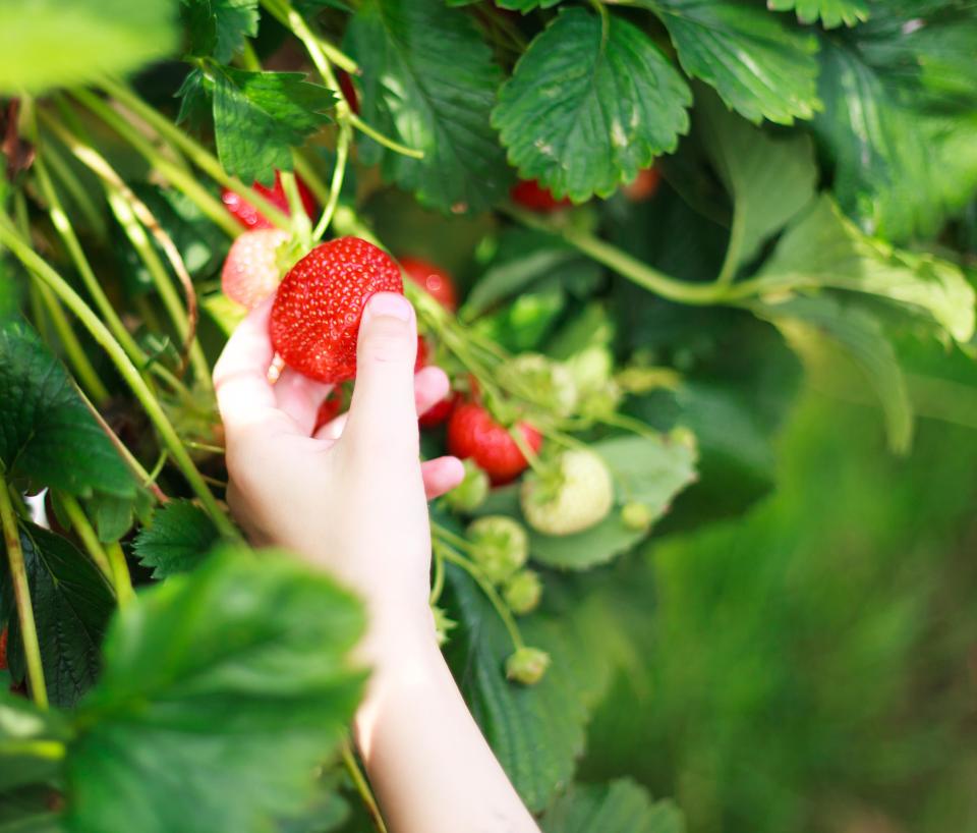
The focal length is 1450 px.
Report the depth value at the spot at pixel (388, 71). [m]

The depth is 0.409 m.

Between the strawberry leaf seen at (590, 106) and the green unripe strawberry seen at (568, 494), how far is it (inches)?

I'd say 4.7 in.

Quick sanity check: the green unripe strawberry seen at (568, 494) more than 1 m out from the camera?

No

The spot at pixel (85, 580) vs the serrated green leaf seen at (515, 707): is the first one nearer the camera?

Yes

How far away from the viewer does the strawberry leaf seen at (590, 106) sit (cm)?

Its depth is about 40.3 cm.

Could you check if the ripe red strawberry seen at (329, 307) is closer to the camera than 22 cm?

No

